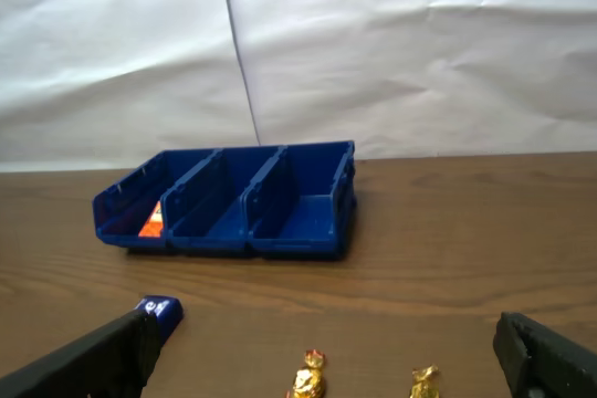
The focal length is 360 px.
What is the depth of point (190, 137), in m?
0.655
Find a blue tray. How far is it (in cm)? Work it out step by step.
Position in the image: (255, 199)
Opposite edges: (93, 207), (354, 198)
Size in pixels = sqrt((354 - 93)**2 + (207 - 198)**2) = 261 px
Physical size ~ 30.9 cm
Distance = focal length * physical size / size in pixels = 360 * 30.9 / 261 = 42.6 cm
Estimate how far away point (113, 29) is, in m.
0.585
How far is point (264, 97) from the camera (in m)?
0.587
